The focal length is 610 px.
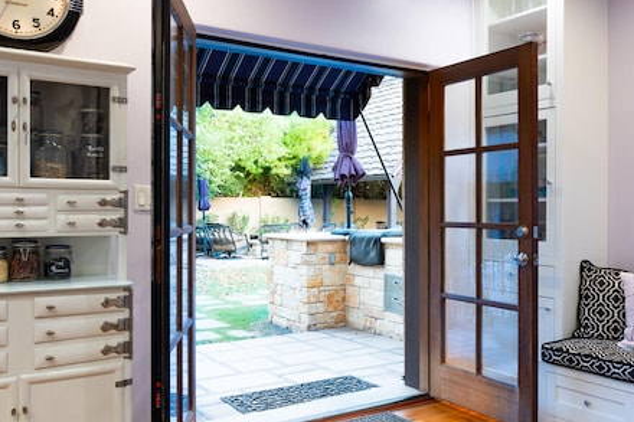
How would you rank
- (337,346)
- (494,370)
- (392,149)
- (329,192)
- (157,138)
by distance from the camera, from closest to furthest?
(157,138)
(494,370)
(337,346)
(392,149)
(329,192)

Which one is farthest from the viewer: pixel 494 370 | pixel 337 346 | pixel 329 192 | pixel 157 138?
pixel 329 192

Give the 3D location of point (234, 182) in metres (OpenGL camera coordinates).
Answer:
(-2.20, 0.77, -16.48)

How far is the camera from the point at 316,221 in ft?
54.9

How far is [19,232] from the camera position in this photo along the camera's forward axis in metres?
2.29

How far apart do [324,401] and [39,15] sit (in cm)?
261

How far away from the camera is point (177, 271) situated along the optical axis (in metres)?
2.44

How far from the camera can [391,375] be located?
437 centimetres

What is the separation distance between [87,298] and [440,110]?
229 centimetres

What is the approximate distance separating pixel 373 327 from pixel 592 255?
2806 millimetres

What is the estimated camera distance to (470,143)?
3486 mm

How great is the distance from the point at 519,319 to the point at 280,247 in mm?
3643

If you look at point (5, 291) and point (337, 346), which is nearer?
point (5, 291)

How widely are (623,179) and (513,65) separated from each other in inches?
39.0

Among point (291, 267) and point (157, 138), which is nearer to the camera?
point (157, 138)

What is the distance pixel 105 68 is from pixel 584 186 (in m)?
2.58

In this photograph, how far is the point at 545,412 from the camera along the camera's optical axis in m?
3.24

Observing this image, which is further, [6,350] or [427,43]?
[427,43]

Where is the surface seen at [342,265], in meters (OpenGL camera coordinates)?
(0.26, -0.56, -6.25)

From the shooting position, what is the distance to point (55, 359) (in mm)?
2270

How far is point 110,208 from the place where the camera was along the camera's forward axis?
247cm

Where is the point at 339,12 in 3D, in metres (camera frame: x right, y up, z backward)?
(0.12, 1.08, -3.35)

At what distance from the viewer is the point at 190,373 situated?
278cm
